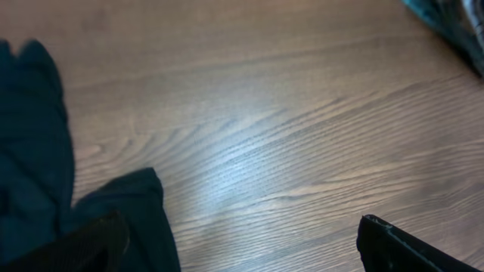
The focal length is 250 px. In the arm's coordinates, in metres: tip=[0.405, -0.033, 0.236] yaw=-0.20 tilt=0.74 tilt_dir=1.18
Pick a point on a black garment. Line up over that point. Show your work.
Black garment: at (38, 216)
Going straight down, the gripper lands at: (209, 209)
Offset right in the picture ≈ -0.194 m
Offset up in the picture ≈ -0.010 m
Picture right, in the arm's axes = (cos(yaw), sin(yaw)) = (cos(-0.20), sin(-0.20)) = (0.980, -0.199)
Picture up, in the arm's axes = (-sin(yaw), cos(yaw)) = (0.199, 0.980)
Move = offset right · picture right + offset up · picture up = -0.194 · (0.980, -0.199) + (-0.010) · (0.199, 0.980) = (-0.192, 0.029) m
Goal = tip + move = (0.405, -0.033) + (-0.192, 0.029) = (0.213, -0.004) m
Distance to move = √((-0.192)² + 0.029²) = 0.194 m
Lined up to begin with (within 0.02 m)? 0.194 ≥ 0.02, so no
